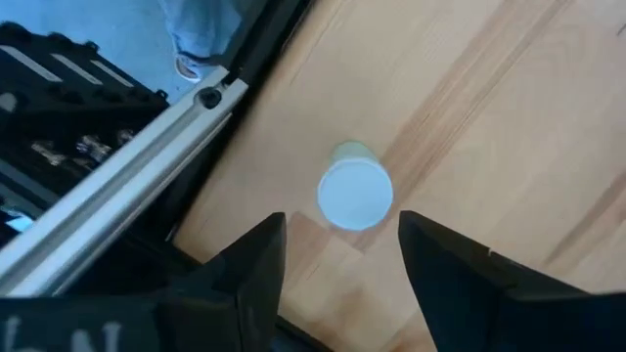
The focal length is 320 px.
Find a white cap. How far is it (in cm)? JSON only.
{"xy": [354, 192], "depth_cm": 11.0}
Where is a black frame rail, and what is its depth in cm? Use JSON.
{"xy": [193, 174], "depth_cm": 18.4}
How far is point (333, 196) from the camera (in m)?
0.111
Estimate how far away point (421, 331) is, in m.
0.192
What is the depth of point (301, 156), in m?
0.179
